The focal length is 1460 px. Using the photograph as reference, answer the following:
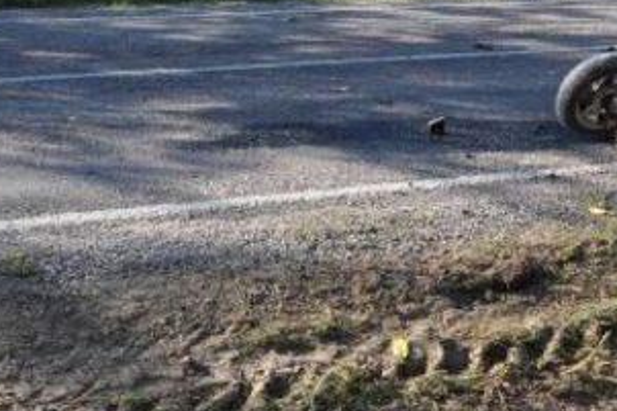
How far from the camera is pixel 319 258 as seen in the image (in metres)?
5.75

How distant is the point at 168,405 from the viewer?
4.56 metres

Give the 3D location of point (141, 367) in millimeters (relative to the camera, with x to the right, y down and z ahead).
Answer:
(-543, 527, 4764)

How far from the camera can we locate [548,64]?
10.1 meters

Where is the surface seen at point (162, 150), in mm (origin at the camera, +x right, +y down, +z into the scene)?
(-730, -276, 7297)

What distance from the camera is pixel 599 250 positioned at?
5947 mm

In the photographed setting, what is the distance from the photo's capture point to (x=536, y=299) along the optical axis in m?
5.50

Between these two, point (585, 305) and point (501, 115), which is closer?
point (585, 305)

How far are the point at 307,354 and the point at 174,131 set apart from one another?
2980 millimetres

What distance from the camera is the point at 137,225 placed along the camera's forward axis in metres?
6.03

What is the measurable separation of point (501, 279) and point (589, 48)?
570 cm

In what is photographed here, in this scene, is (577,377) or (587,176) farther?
(587,176)

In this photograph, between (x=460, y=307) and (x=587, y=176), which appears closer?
(x=460, y=307)

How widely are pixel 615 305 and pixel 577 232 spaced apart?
2.66 ft

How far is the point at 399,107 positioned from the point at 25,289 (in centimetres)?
375

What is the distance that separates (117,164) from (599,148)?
252 centimetres

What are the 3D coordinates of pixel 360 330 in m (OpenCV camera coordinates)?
(0.18, 0.44, 5.14)

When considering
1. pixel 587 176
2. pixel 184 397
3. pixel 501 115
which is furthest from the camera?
pixel 501 115

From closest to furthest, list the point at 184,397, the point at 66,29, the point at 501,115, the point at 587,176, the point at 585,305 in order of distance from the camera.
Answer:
the point at 184,397
the point at 585,305
the point at 587,176
the point at 501,115
the point at 66,29

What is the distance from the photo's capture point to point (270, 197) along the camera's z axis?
6.56m

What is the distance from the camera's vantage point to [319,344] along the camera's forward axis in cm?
501

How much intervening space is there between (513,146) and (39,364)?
3668mm

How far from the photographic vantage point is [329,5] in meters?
13.5
